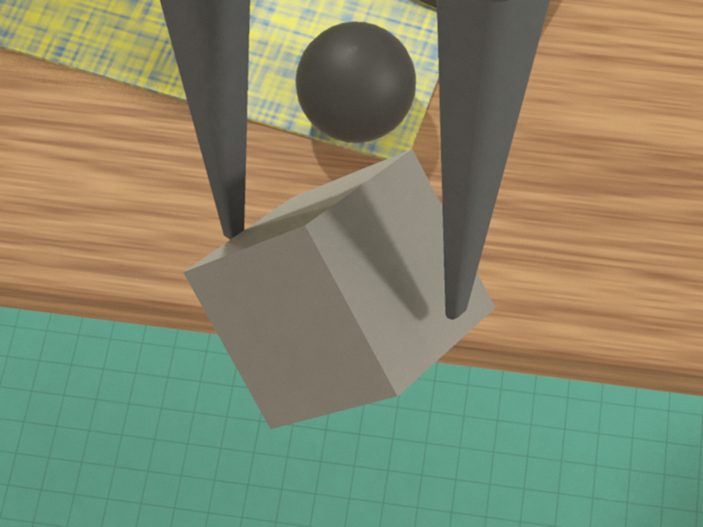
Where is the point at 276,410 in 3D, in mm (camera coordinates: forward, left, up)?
(450, 21, -40)

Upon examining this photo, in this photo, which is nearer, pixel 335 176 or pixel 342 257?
pixel 342 257

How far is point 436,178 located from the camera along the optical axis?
30.73 inches

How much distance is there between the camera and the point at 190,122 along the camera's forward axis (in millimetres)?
798

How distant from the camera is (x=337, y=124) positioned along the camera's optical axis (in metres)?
0.75

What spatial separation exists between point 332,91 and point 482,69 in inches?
14.63

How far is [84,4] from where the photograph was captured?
0.83 meters

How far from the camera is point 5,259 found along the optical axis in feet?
2.52

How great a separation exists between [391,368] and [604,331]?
0.34 metres

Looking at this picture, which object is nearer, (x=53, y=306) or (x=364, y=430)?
(x=53, y=306)

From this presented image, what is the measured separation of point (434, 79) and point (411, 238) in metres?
0.37

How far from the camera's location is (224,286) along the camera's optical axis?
0.44 metres

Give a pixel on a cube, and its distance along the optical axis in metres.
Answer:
(337,293), 0.417 metres

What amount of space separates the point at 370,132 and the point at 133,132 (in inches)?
4.76

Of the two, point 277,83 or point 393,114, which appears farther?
point 277,83

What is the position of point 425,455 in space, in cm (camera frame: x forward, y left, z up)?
(151.7, -6.9, -17.8)

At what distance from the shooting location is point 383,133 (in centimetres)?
76.3

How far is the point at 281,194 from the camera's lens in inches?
30.67
